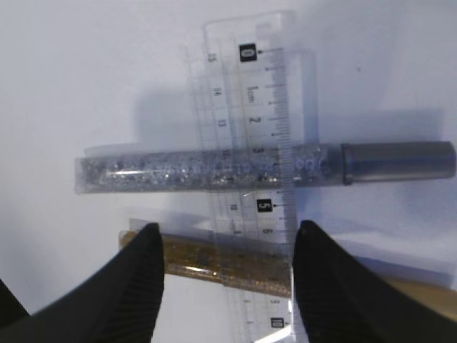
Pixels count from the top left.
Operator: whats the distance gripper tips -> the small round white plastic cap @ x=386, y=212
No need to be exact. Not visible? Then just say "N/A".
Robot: N/A
